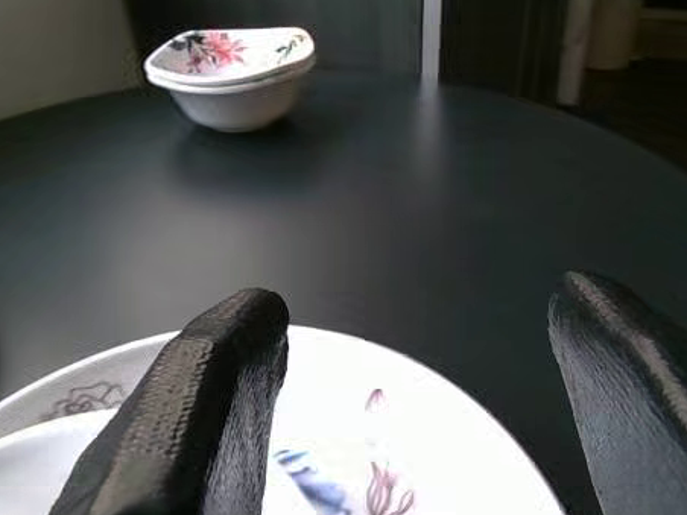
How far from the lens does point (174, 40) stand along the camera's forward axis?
20.38 inches

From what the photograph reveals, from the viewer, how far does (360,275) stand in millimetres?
320

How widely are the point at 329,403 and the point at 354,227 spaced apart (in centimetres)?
16.4

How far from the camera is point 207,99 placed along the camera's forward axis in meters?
0.460

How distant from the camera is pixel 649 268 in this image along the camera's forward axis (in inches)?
12.06

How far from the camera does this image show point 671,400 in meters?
0.065

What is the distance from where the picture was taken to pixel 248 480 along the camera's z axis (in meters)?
0.074

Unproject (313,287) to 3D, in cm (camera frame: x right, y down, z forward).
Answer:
(-1.5, 1.5, 31.3)

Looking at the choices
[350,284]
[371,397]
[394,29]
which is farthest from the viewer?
[394,29]

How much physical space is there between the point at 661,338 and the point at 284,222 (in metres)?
0.309

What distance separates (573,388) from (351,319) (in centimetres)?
19.4

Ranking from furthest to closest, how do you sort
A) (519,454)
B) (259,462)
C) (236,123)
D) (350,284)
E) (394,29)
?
1. (394,29)
2. (236,123)
3. (350,284)
4. (519,454)
5. (259,462)

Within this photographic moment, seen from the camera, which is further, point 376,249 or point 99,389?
point 376,249

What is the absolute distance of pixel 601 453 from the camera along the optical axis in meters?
0.083

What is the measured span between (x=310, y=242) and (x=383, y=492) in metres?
0.183

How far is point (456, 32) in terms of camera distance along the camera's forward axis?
629 millimetres

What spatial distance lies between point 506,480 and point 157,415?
0.133m

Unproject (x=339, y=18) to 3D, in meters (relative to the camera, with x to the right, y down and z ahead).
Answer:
(-0.004, -0.241, 0.622)

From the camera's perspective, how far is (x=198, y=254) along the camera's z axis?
1.144 ft

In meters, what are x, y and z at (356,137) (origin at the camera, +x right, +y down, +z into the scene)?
(0.010, -0.093, 0.478)

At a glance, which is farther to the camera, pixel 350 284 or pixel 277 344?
pixel 350 284

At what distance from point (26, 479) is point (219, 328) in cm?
14.1
